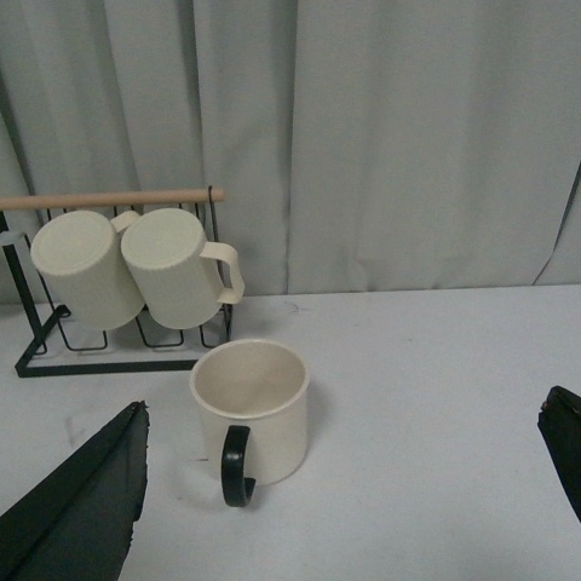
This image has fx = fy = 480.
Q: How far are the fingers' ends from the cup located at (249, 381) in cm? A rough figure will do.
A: 35
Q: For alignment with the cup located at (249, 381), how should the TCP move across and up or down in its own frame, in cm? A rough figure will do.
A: 4 left, 22 down
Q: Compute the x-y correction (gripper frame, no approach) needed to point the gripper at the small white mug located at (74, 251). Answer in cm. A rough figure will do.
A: 20 left, 11 down
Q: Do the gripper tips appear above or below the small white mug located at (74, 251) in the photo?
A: below
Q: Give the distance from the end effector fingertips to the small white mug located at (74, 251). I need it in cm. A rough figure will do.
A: 38
